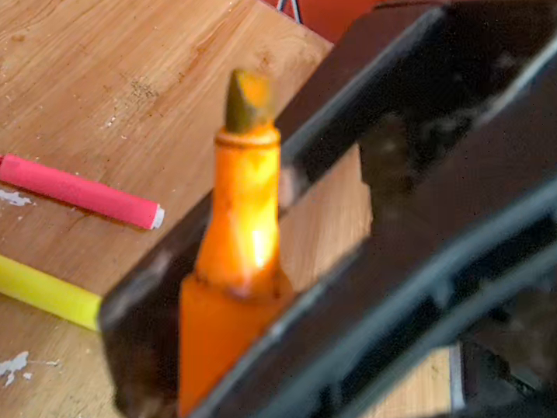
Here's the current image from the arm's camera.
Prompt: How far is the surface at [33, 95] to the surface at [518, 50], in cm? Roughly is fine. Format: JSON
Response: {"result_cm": 32}

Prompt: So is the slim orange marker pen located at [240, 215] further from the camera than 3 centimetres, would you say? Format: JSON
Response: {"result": true}

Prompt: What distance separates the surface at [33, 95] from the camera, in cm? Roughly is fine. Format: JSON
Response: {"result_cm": 33}

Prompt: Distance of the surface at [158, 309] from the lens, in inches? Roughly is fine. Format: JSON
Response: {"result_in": 3}

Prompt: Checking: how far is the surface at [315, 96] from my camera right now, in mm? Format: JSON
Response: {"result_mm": 89}

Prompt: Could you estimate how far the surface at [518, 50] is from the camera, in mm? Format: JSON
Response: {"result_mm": 90}

